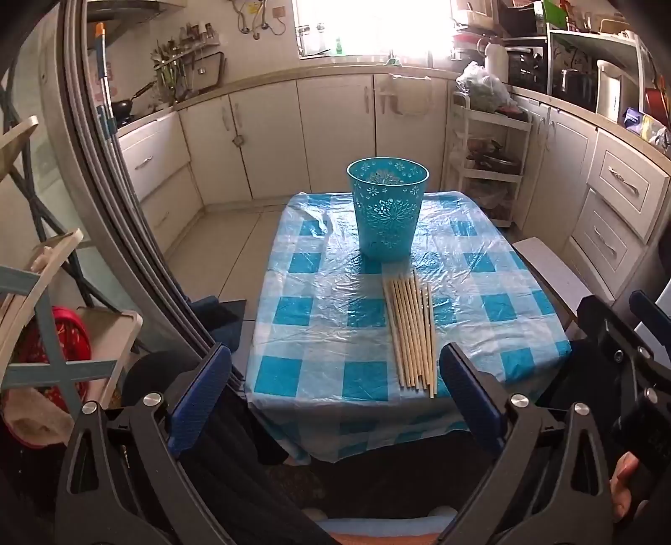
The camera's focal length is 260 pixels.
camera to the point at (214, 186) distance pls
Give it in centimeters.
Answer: Close to 142.0 centimetres.
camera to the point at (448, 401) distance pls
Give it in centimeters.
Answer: Close to 27.9 centimetres.
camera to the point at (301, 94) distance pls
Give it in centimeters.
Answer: Close to 104.0 centimetres.
